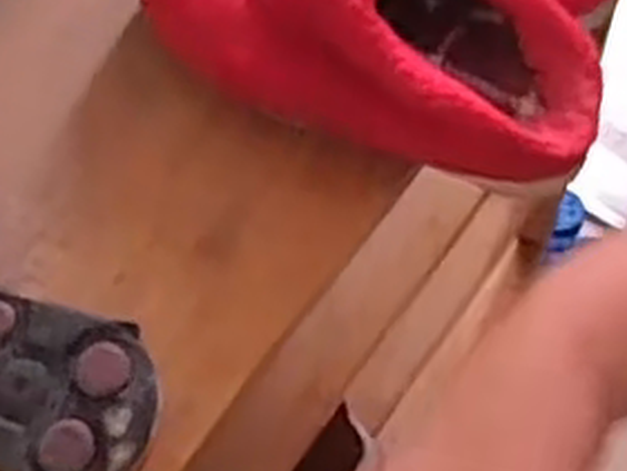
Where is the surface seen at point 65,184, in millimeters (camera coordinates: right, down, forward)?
(-125, -26, 669)

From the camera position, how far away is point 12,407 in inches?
22.85

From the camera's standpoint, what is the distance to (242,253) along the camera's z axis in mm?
650

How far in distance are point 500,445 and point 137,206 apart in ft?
1.133

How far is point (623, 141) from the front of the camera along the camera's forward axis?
152.8 cm

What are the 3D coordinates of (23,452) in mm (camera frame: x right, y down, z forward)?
(-126, 94, 574)

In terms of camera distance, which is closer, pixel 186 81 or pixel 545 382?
pixel 545 382

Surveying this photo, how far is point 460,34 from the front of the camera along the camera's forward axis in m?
0.651

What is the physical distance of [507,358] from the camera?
371 mm

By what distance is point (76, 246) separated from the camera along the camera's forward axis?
653 millimetres

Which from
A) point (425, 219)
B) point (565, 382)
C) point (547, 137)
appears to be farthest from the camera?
point (425, 219)

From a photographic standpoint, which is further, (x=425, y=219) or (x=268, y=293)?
(x=425, y=219)

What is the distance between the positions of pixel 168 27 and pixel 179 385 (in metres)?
0.183

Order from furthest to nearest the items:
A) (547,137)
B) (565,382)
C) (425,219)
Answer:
(425,219) > (547,137) > (565,382)

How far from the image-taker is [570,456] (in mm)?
357

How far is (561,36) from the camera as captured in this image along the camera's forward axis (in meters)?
0.635

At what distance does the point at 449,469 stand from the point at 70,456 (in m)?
0.257

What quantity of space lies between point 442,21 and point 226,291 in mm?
178

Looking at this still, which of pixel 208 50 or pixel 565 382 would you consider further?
pixel 208 50

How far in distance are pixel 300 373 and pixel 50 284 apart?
0.213 metres

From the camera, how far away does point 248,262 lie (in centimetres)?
64.8

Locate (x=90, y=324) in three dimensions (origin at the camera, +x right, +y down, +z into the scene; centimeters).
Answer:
(-9.9, 4.0, 58.6)
